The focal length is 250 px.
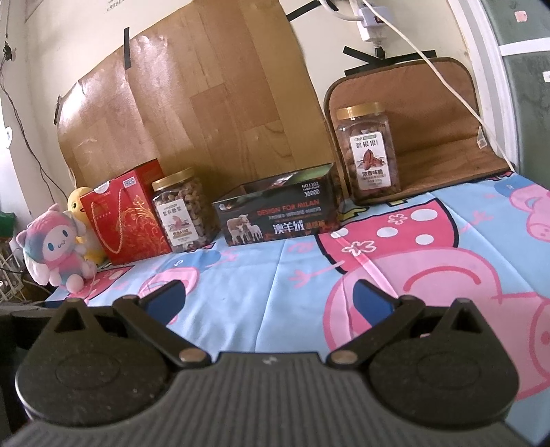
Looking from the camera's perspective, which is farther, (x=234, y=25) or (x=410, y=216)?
(x=234, y=25)

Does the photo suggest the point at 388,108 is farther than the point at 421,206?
Yes

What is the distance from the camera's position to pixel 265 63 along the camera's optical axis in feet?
1.51

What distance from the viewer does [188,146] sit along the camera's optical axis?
1.830ft

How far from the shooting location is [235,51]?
45.3 centimetres

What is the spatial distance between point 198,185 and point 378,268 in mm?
385

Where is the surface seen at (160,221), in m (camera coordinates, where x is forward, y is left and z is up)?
(0.481, 0.215, -0.003)

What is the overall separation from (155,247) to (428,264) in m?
0.51

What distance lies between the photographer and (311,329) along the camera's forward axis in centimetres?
20.4

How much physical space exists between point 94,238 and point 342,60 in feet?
2.35

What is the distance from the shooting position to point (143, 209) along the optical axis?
1.583 feet

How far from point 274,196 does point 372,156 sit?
0.596 ft

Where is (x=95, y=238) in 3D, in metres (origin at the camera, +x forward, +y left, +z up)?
(0.549, 0.443, -0.047)

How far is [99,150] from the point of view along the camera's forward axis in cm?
58.8

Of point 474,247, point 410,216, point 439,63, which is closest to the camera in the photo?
point 474,247

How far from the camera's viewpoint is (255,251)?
1.272 ft

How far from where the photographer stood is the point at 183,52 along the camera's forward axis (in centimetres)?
46.2

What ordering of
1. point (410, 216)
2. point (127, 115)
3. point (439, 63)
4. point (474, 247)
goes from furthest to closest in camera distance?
point (127, 115), point (439, 63), point (410, 216), point (474, 247)

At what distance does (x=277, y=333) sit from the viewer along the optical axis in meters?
0.21

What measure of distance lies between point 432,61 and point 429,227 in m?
0.40

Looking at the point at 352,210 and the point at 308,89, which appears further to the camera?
the point at 308,89

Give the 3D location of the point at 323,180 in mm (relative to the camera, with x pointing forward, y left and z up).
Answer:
(346, -77, 56)

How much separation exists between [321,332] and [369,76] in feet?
1.56
